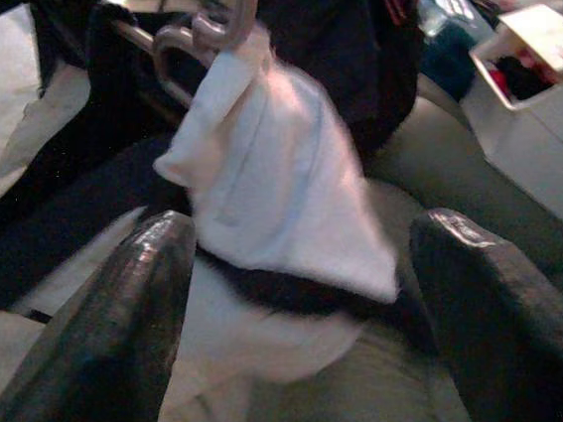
[INFO] the surface at (216, 403) distance from viewpoint: 85 cm.
[INFO] proximity winner the surface at (159, 367) vs the surface at (482, 126): The surface at (159, 367).
[INFO] Euclidean the surface at (159, 367)–the surface at (482, 126): 102 cm.
[INFO] the surface at (113, 272) depth value: 7 cm.
[INFO] range to the surface at (466, 91): 105 cm.
[INFO] nearer of the surface at (424, 233) and the surface at (478, 132): The surface at (424, 233).
[INFO] the surface at (113, 272) → the surface at (216, 403) length: 88 cm.
